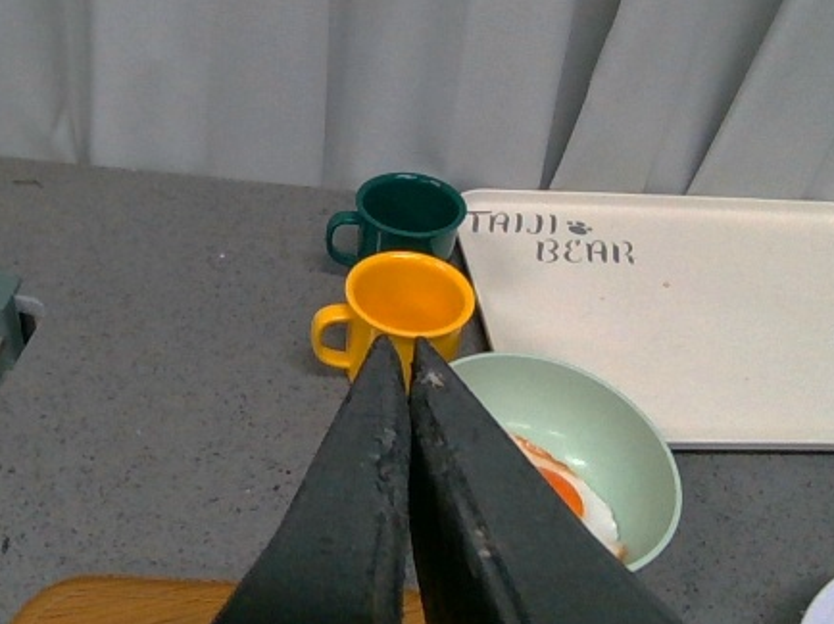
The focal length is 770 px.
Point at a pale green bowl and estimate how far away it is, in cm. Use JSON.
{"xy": [544, 402], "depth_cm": 42.6}
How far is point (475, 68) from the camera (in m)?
0.598
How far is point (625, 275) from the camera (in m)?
0.593
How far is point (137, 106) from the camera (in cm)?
65.2
